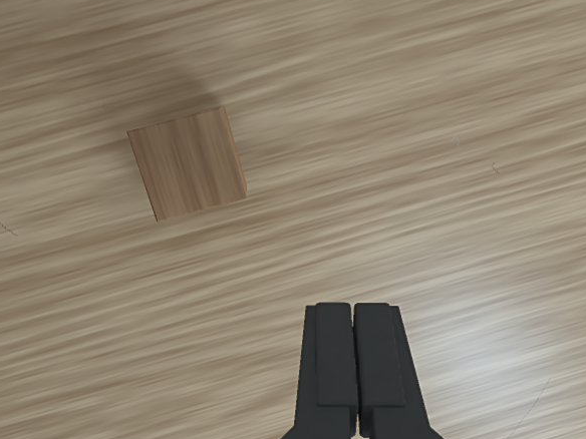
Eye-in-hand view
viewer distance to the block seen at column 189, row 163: 6 inches
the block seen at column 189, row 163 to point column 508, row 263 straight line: 5 inches
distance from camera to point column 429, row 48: 8 inches
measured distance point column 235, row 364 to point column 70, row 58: 5 inches
